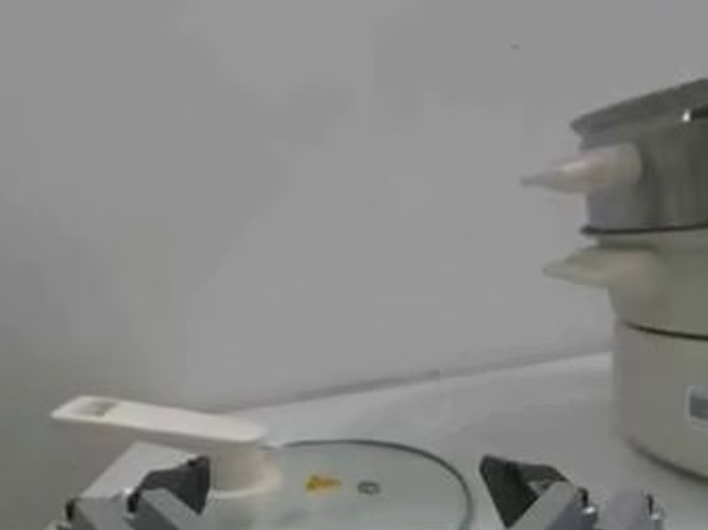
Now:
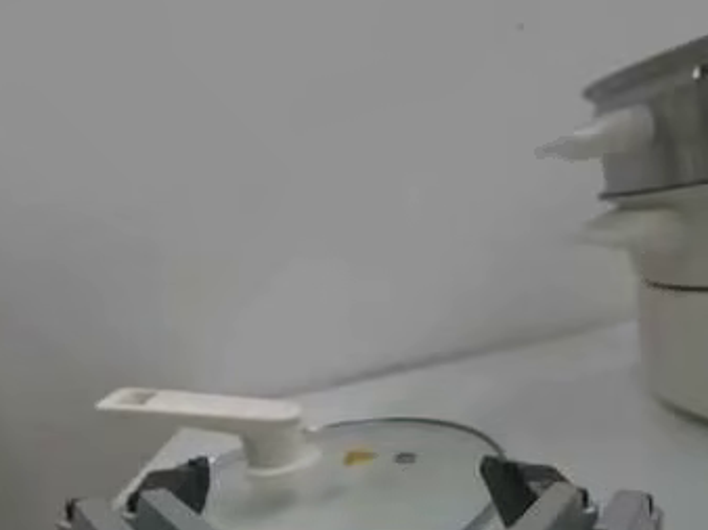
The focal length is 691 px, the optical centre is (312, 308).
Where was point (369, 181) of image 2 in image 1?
[350, 197]
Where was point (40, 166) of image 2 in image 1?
[14, 159]
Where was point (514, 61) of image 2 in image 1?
[502, 87]
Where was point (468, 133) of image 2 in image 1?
[452, 156]
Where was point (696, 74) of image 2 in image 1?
[686, 117]
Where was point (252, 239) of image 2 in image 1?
[227, 249]
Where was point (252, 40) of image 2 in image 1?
[240, 47]
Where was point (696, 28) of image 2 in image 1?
[684, 68]
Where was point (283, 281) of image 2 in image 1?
[256, 293]
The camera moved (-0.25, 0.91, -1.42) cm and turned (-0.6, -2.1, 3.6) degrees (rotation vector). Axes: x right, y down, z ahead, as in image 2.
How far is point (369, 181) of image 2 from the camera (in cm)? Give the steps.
Same point in image 1: (350, 197)
Lens distortion: small
Corrected for the turn = (350, 197) rotated by (0.6, 2.1, -3.6) degrees = (368, 186)
Disparity in y = 186 - 181 = 5 px, too small to triangulate
Estimated depth ≈ 75.5 cm
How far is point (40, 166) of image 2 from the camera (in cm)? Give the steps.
Same point in image 1: (14, 159)
Lens distortion: small
Corrected for the turn = (14, 159) rotated by (0.6, 2.1, -3.6) degrees = (34, 172)
Disparity in x = 34 - 40 = -6 px, too small to triangulate
Estimated depth ≈ 80.5 cm
